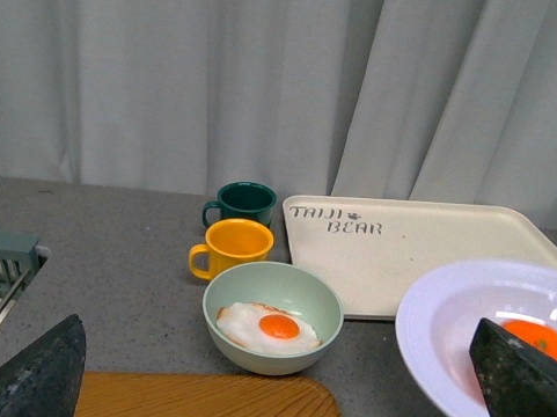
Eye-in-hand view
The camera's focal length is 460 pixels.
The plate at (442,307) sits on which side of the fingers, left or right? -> Right
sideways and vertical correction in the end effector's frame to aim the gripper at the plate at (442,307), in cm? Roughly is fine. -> Right: 19 cm / down: 20 cm
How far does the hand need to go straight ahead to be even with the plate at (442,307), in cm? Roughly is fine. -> 27 cm
